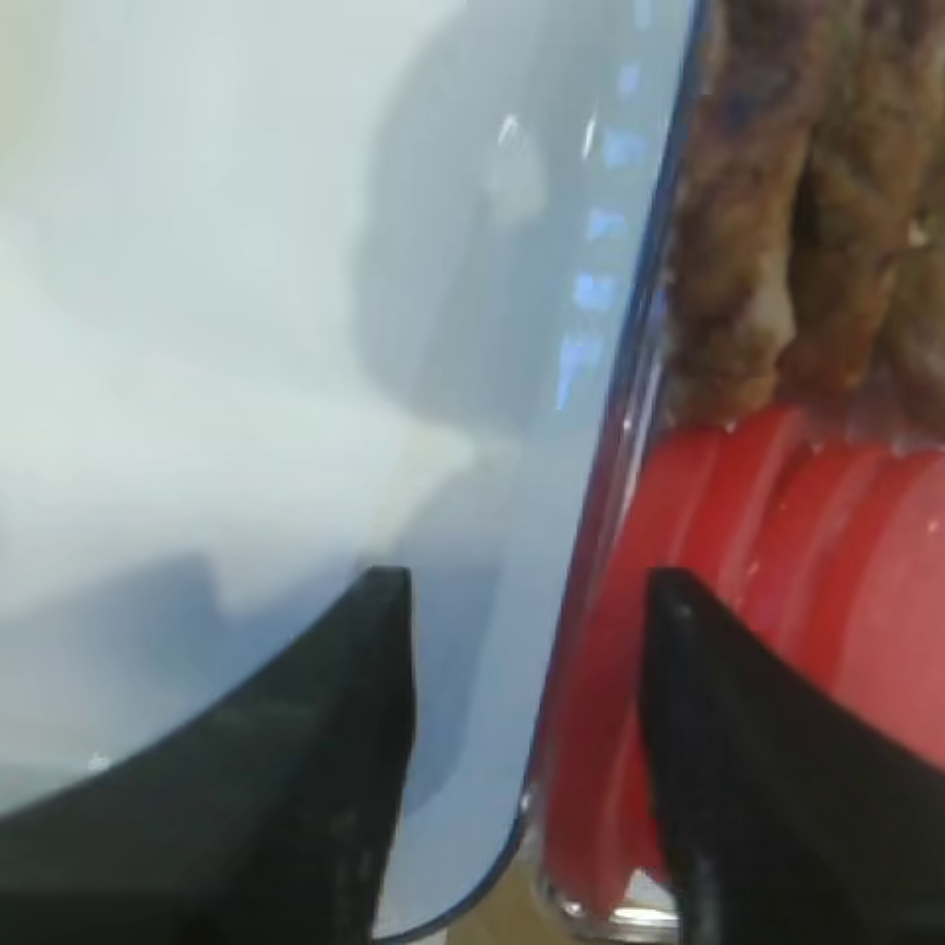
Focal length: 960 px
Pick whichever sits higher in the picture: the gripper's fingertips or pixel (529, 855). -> the gripper's fingertips
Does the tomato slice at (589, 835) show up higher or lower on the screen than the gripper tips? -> lower
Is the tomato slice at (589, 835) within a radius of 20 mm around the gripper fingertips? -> nope
